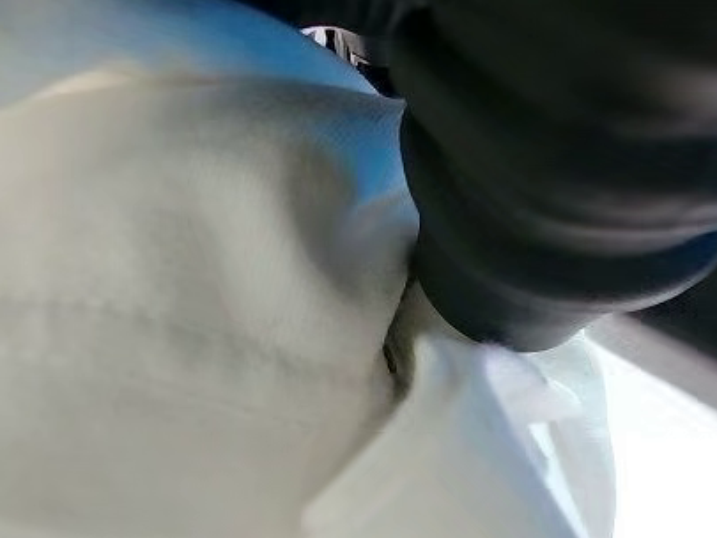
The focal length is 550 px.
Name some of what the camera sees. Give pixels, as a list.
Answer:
- cloth (71, 377)

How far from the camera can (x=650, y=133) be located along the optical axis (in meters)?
0.064

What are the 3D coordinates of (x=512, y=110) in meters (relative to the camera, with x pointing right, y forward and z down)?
(0.019, 0.071, -0.019)

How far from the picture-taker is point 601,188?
0.231ft

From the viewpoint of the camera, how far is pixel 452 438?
0.368 feet

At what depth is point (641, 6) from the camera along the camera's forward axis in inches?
2.08

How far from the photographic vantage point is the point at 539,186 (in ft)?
0.242

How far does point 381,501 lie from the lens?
0.374 feet

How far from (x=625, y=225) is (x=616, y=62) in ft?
0.080

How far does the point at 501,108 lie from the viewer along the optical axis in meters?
0.072

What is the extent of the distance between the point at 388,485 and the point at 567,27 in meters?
0.089

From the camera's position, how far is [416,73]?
0.079 meters

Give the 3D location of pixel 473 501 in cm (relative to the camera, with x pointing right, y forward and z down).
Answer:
(2.4, 11.3, 4.8)
